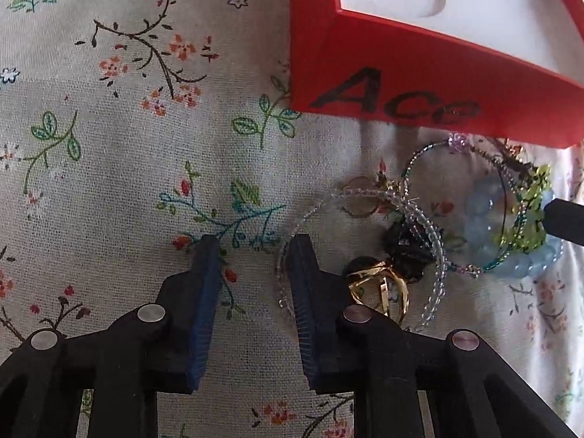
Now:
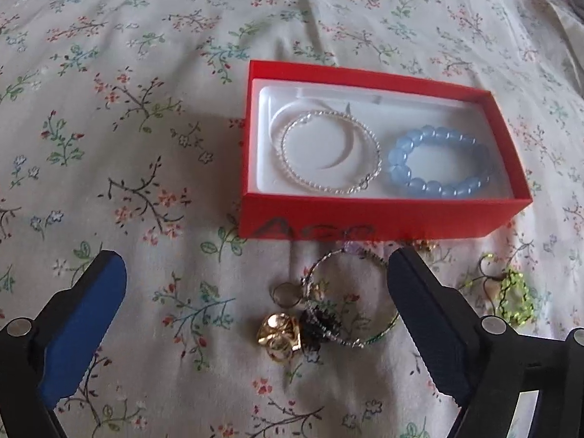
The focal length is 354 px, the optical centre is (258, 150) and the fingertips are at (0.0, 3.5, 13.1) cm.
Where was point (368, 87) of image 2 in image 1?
out of view
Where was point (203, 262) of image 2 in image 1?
[236, 149]
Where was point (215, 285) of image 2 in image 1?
[254, 185]
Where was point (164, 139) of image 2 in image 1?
out of view
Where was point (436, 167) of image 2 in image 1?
[534, 48]
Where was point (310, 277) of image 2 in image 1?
[389, 175]
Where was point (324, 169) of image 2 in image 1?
[416, 17]
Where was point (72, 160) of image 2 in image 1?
[43, 4]
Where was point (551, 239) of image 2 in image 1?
out of view
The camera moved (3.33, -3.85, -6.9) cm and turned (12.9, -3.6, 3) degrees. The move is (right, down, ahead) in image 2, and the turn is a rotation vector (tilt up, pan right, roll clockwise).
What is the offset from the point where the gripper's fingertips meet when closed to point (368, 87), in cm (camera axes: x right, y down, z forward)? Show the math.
In image 1: out of view, so can't triangulate
Depth ~ 22.5 cm
Right of the camera ~ 7.3 cm
Down from the camera ~ -4.2 cm
From the fingertips = (right, down, depth) - fingertips = (7.3, -4.2, 22.5) - (0.0, 3.5, 13.1) = (7.3, -7.7, 9.4) cm
Between the fingers? no
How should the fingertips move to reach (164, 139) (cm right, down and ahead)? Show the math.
In image 1: out of view, so can't triangulate
Depth ~ 23.3 cm
Right of the camera ~ -6.4 cm
Down from the camera ~ -0.8 cm
From the fingertips = (right, down, depth) - fingertips = (-6.4, -0.8, 23.3) - (0.0, 3.5, 13.1) = (-6.4, -4.3, 10.2) cm
Between the fingers? no
